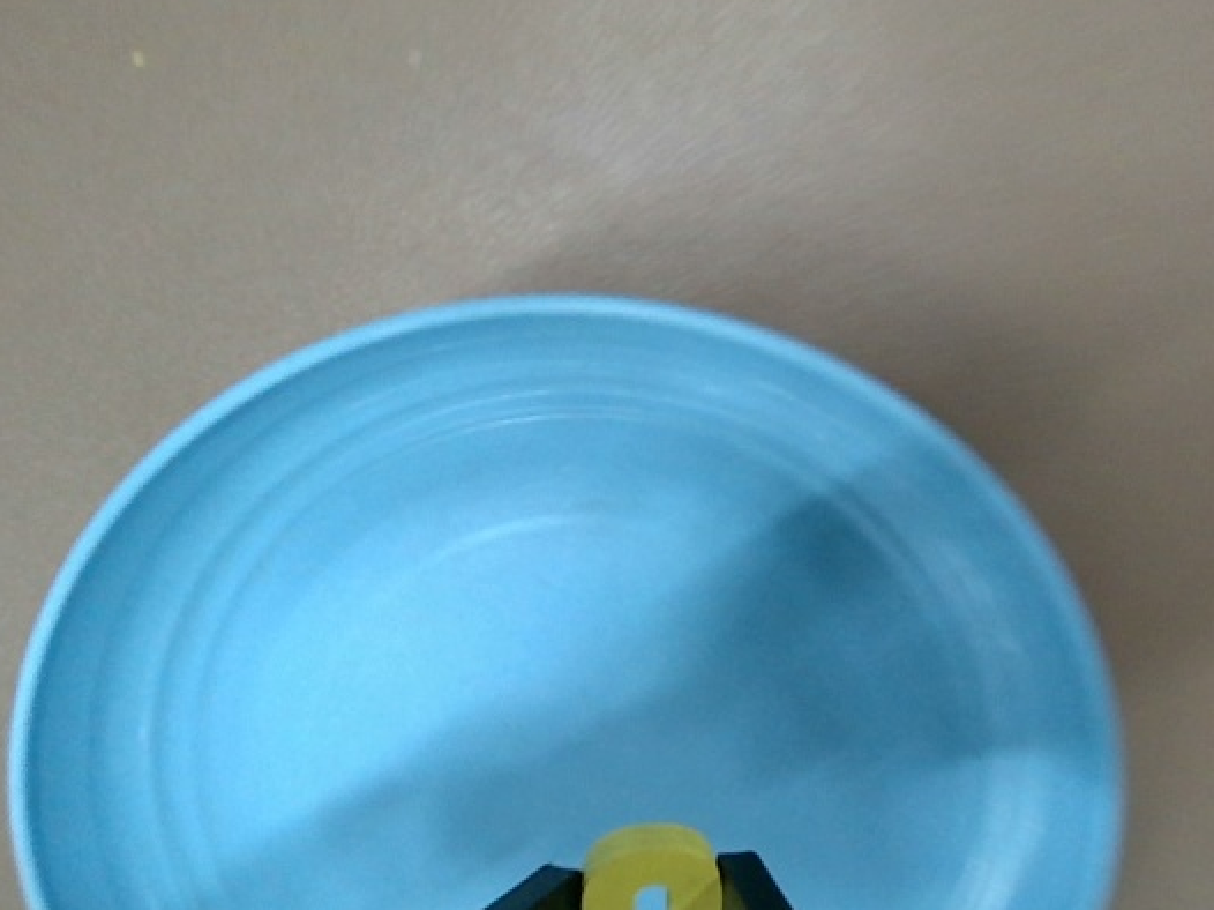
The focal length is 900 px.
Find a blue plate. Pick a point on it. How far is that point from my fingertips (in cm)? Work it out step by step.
Where the fingertips would meet: at (647, 895), depth: about 16.4 cm
Blue plate: at (504, 580), depth: about 16.9 cm
Forward = object depth - fingertip depth = 16.9 - 16.4 = 0.5 cm
Right of the fingertips: about -2.7 cm
Down from the fingertips: about -5.8 cm
Straight-line distance = sqrt(forward^2 + right^2 + down^2) = sqrt(0.5^2 + (-2.7)^2 + (-5.8)^2) = 6.4 cm
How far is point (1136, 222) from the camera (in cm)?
16.3
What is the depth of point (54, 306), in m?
0.158
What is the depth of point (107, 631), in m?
0.155
